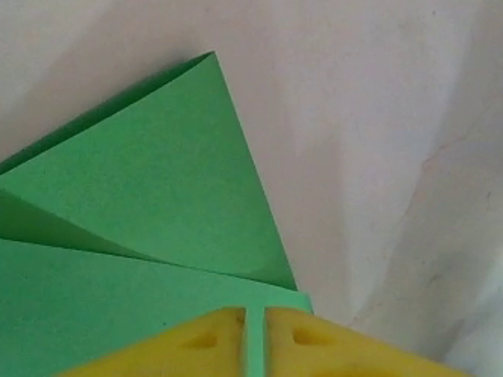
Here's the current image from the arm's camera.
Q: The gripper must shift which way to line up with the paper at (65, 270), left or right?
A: Left.
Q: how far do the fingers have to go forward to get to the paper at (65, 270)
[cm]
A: Roughly 1.3 centimetres.
